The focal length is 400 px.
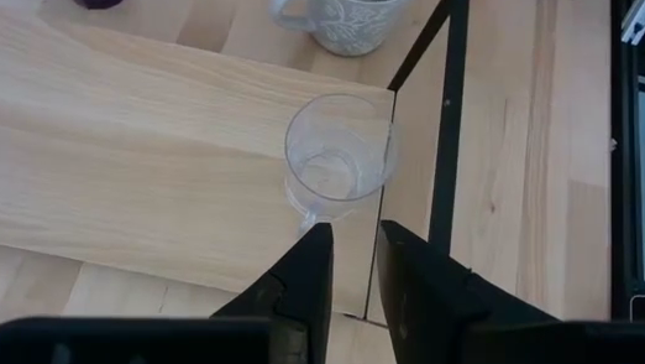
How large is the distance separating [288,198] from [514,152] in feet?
0.814

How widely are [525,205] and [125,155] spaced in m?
0.371

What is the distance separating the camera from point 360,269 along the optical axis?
1.035ft

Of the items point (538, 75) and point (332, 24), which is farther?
point (538, 75)

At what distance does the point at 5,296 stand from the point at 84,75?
0.622 ft

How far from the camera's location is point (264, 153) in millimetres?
331

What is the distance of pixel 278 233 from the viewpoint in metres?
0.314

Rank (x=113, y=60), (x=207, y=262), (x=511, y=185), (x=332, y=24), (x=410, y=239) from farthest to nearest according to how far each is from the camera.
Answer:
(x=511, y=185), (x=332, y=24), (x=113, y=60), (x=207, y=262), (x=410, y=239)

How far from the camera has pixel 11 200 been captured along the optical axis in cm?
29.2

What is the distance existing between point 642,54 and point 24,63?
2.622 feet

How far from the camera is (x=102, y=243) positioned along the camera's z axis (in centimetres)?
29.3

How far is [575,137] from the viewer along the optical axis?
43.3cm

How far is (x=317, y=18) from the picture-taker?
374 mm

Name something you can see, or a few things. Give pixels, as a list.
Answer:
- glass (339, 157)

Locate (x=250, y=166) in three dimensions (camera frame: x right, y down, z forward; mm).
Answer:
(-59, -13, 326)

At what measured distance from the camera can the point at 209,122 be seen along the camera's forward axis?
0.332m

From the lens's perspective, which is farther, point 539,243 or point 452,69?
point 539,243

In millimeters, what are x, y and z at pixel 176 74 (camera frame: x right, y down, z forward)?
(-126, -94, 340)
